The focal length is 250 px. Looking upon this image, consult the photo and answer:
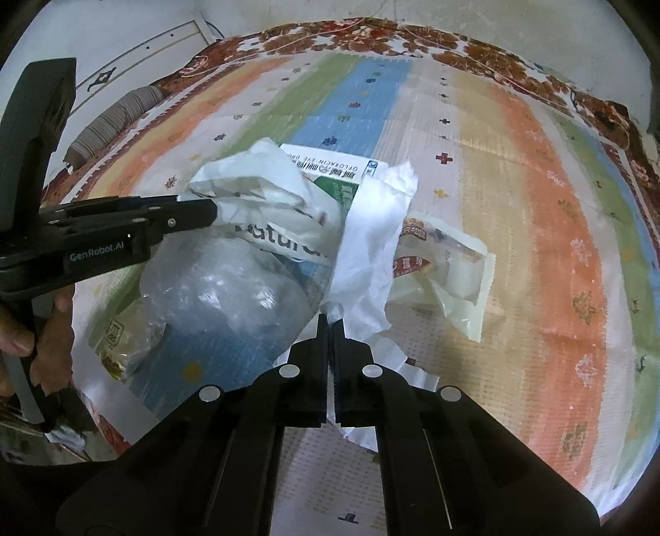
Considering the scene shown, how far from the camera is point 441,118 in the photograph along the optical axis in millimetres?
316

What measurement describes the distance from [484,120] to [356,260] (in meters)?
0.396

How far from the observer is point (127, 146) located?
414 mm

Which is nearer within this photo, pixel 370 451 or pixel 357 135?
pixel 370 451

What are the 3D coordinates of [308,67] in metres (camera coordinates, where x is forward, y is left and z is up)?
(0.487, 0.046, 0.471)

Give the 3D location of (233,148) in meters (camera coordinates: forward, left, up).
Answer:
(0.317, 0.133, 0.159)

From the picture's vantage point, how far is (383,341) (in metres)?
0.158

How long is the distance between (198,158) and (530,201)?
1.467 feet

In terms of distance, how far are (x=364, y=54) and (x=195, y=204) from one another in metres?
0.687

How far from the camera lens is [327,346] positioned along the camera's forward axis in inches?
3.69

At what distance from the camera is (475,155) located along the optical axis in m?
0.266

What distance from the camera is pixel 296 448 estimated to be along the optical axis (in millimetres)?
129

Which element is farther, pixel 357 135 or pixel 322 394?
pixel 357 135

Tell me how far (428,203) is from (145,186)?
38.4cm

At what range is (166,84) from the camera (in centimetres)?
62.0

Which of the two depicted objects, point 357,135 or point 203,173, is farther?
point 357,135

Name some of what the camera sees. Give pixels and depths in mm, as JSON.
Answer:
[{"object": "tissue", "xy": [371, 243], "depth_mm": 122}, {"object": "snack wrapper", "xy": [450, 268], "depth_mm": 154}, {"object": "striped cloth", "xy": [536, 206], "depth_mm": 219}]

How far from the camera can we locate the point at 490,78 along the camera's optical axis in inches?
17.82
